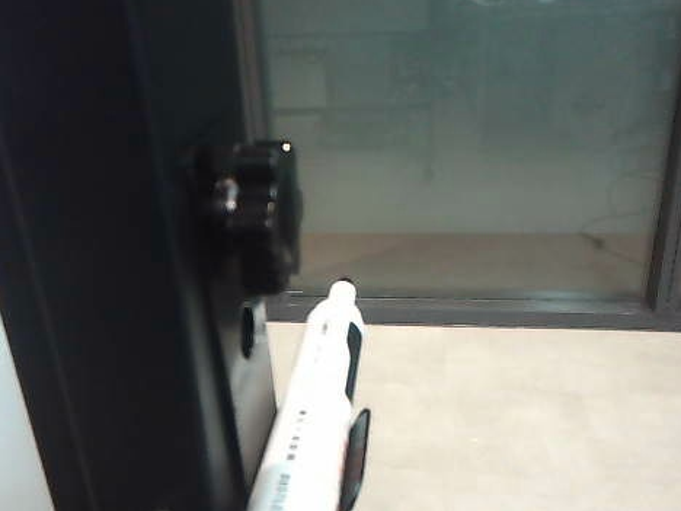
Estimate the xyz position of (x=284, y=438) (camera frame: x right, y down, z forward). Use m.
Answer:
(-0.010, 0.031, 0.112)

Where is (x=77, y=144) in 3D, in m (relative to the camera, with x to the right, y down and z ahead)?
(-0.031, -0.013, 0.079)

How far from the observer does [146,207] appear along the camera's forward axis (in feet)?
0.27

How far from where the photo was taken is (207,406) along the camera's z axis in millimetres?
95

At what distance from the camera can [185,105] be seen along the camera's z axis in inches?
3.32

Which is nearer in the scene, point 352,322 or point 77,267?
point 77,267

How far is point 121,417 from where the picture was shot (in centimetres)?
9.5

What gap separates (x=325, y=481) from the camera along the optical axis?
0.10m

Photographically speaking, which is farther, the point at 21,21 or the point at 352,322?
the point at 352,322

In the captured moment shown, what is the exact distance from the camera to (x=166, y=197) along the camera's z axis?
8.1cm

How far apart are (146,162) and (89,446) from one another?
4.6 centimetres

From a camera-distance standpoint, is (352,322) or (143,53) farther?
(352,322)

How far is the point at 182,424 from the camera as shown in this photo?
0.309 feet

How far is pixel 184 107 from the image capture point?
0.08 m

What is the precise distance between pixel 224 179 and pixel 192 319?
0.02 meters

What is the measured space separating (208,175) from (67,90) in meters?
0.02

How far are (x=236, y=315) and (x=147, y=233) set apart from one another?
0.03 meters

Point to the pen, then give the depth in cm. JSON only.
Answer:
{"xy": [297, 476], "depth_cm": 10.3}
